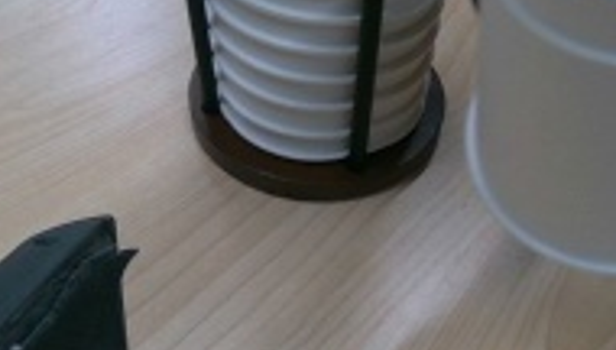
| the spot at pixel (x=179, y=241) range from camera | 0.259 m |
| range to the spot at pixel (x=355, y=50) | 0.234 m |
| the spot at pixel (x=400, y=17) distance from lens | 0.230 m |
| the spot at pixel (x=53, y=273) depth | 0.080 m |
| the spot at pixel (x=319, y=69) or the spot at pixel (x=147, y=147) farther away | the spot at pixel (x=147, y=147) |
